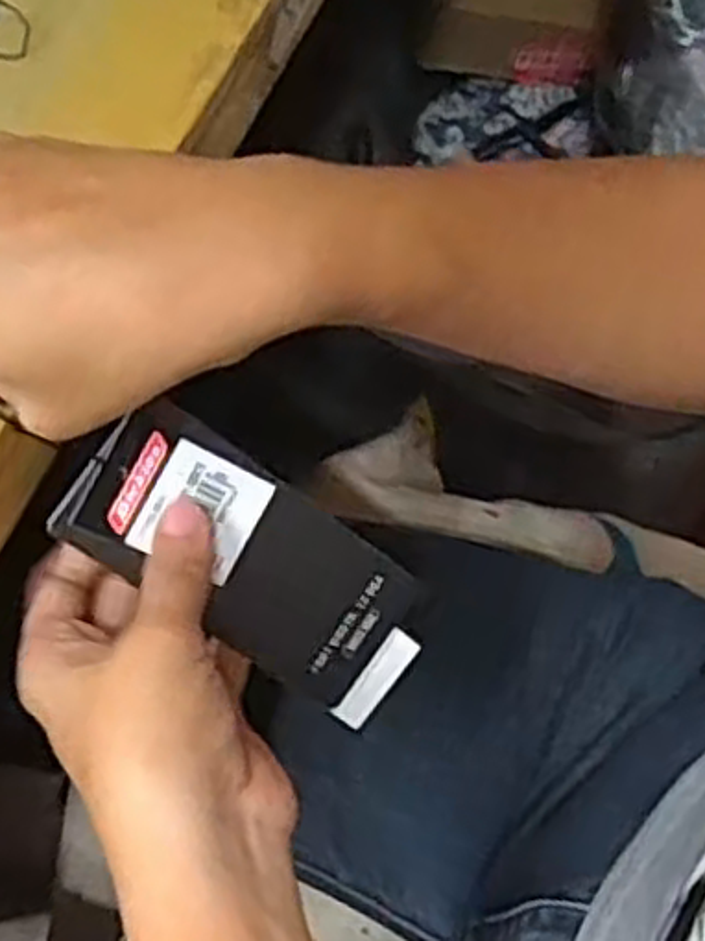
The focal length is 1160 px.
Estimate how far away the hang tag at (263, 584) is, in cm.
35.2
